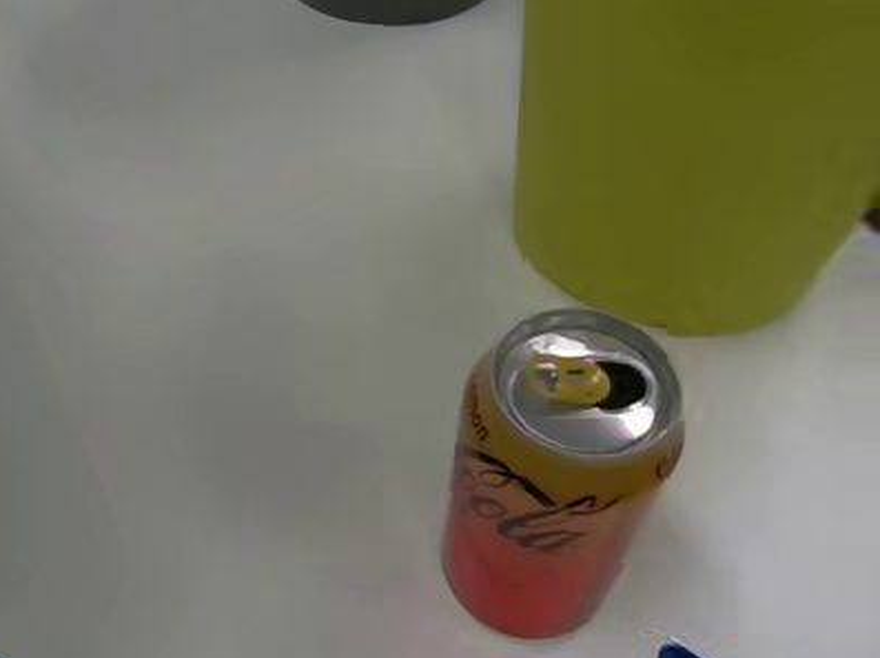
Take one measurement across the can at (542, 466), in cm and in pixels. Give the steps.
Real size: about 6.2 cm
Opposite edges: (459, 422), (642, 521)
Size in pixels = sqrt((642 - 459)^2 + (521 - 422)^2) = 208 px
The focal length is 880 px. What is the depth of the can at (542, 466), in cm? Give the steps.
Depth = focal length * real size / size in pixels = 880 * 6.2 / 208 = 26.2 cm
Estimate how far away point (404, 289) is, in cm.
45.0
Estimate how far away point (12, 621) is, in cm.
33.5
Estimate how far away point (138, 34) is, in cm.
59.1
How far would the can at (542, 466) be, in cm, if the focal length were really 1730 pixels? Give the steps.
Depth = focal length * real size / size in pixels = 1730 * 6.2 / 208 = 51.6 cm
